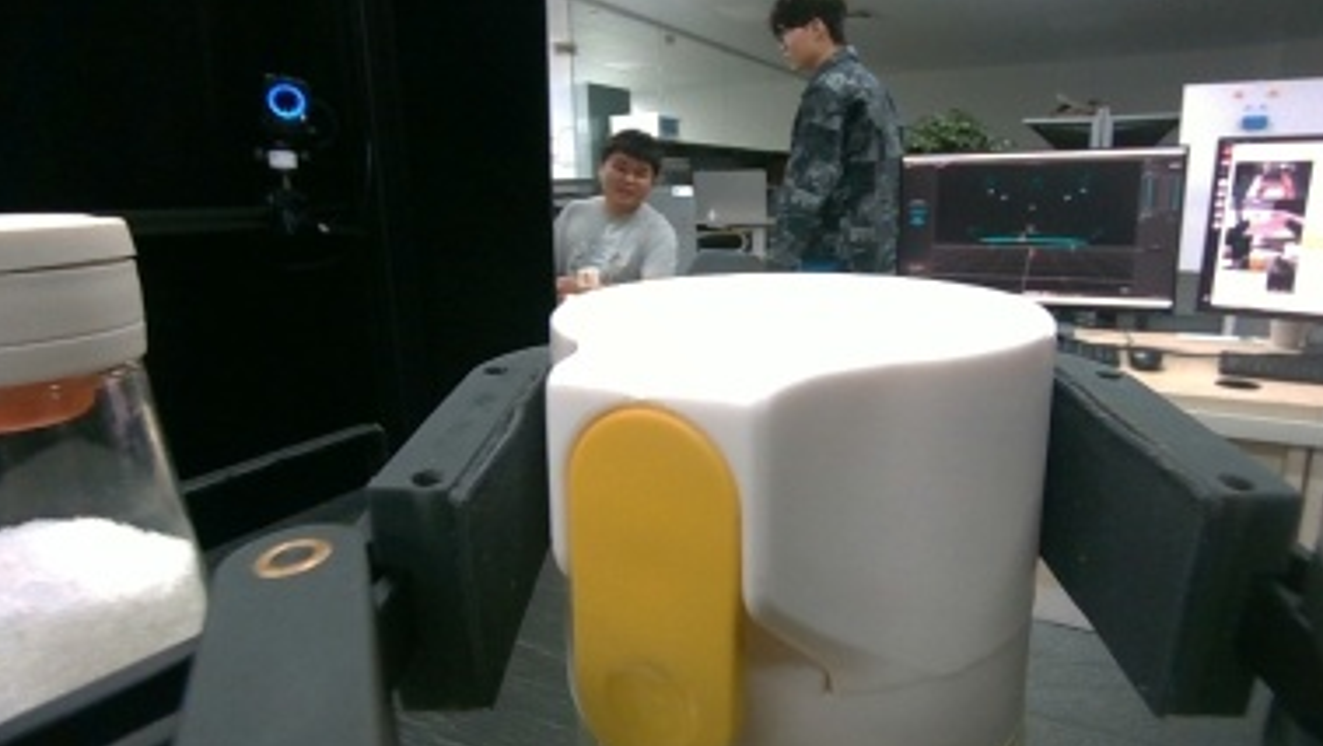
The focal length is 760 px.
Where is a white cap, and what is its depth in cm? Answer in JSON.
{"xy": [57, 278], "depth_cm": 16.9}
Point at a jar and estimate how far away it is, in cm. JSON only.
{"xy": [89, 555], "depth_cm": 18.2}
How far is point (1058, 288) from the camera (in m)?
1.622
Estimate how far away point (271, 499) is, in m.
0.323
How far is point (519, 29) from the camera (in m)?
1.425
